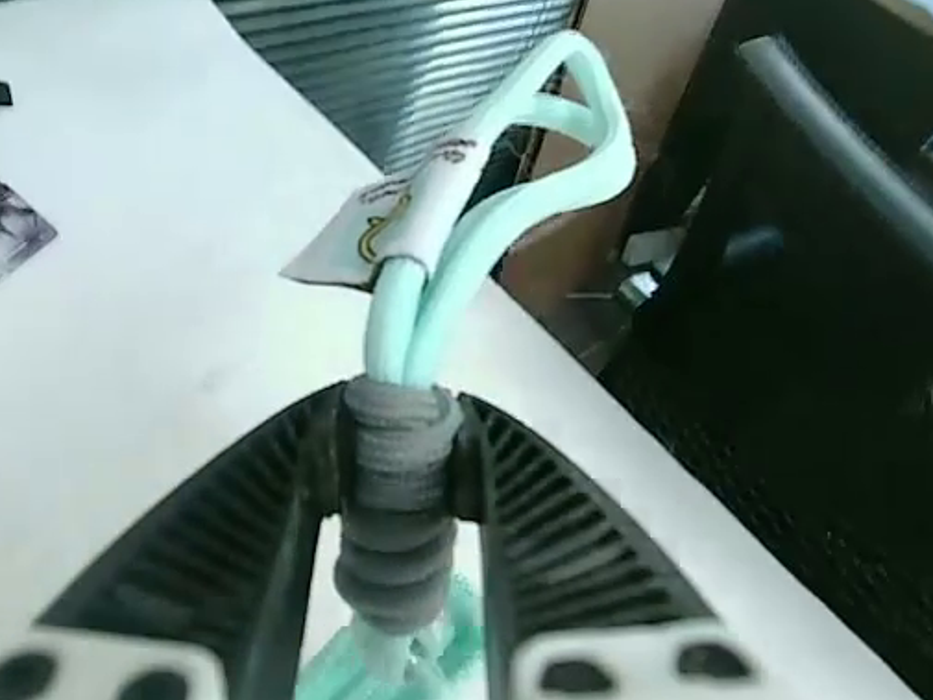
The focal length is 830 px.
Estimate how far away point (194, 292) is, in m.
0.489
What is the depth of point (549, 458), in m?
0.116
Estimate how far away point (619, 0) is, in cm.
106.3
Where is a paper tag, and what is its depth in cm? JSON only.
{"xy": [403, 215], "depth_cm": 13.0}
